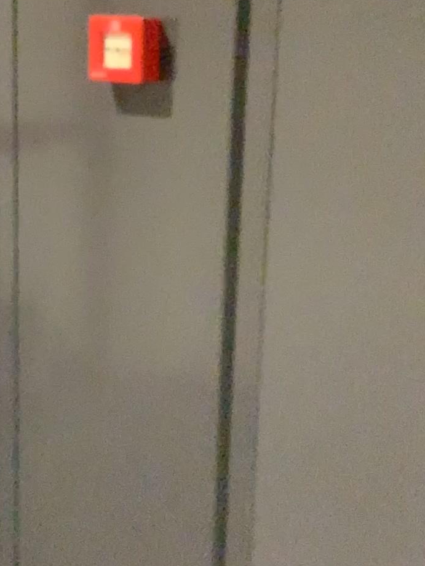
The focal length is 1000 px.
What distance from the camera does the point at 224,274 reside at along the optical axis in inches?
53.4

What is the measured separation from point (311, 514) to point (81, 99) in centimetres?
66

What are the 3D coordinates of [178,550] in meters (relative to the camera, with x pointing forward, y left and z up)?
(1.50, 0.05, -0.40)

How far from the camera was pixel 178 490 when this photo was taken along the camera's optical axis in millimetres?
1478

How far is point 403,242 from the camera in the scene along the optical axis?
1245 mm

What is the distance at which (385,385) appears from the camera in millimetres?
1300

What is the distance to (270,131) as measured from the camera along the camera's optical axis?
130 cm

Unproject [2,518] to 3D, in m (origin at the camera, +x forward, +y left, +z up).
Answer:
(1.70, 0.36, -0.40)

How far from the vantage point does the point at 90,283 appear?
4.84 feet

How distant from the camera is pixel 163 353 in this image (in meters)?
1.44

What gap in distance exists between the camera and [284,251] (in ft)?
4.36

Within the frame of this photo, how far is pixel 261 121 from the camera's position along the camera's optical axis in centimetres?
130

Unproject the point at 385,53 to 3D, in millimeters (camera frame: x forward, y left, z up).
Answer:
(1198, -206, 275)
